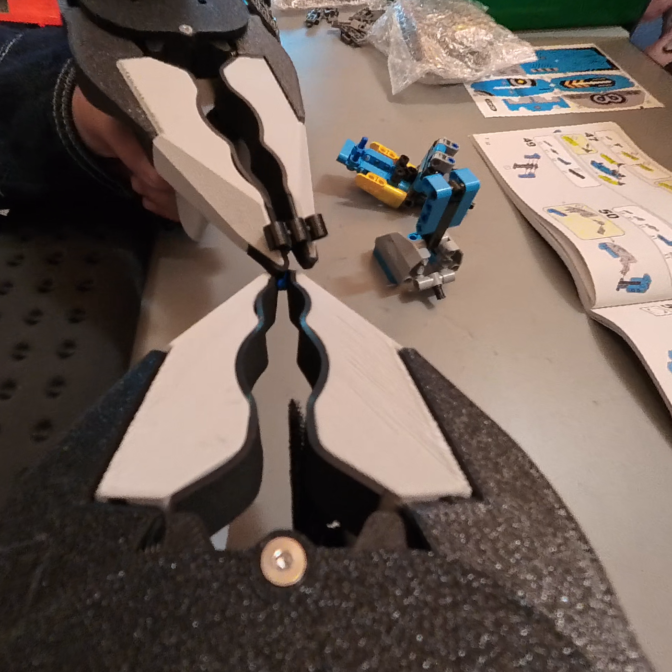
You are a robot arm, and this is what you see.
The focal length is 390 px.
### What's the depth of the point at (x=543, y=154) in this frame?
about 0.332m

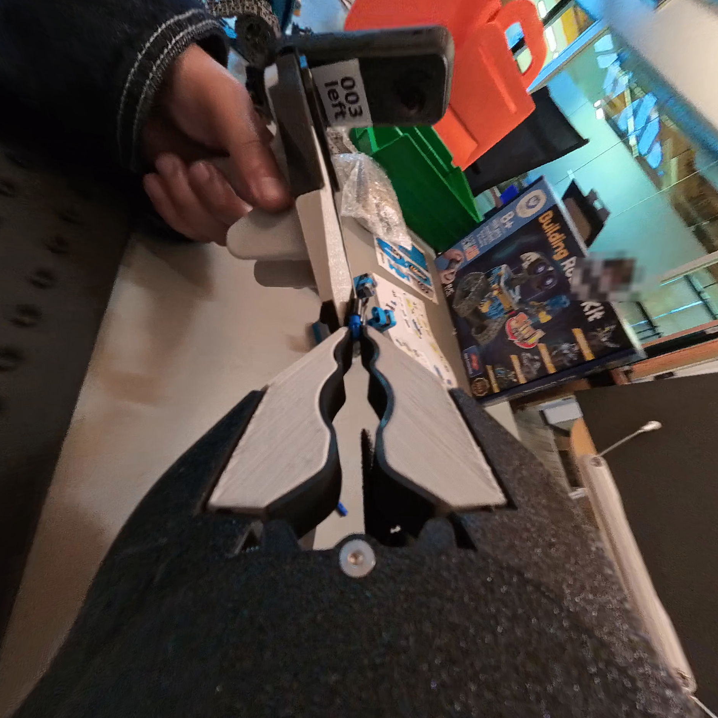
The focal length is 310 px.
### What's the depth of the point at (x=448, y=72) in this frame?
about 0.175m

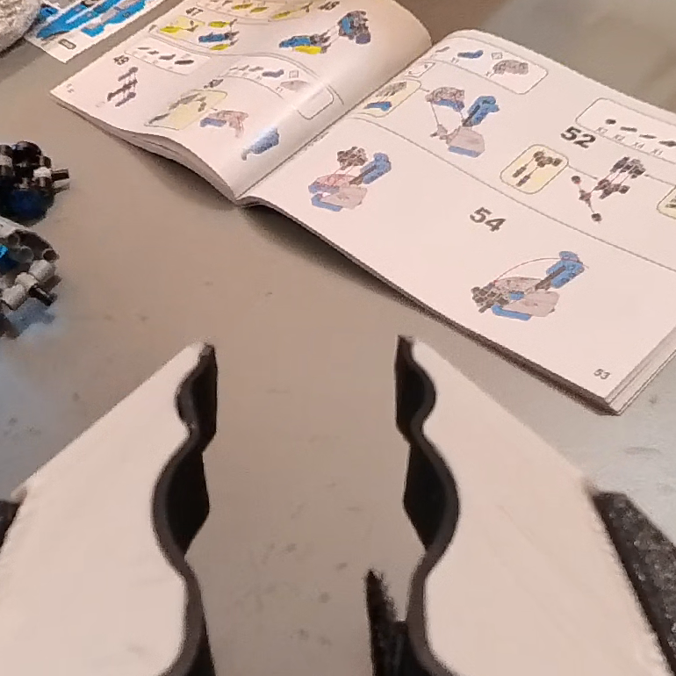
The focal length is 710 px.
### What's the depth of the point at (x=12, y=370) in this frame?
about 0.281m

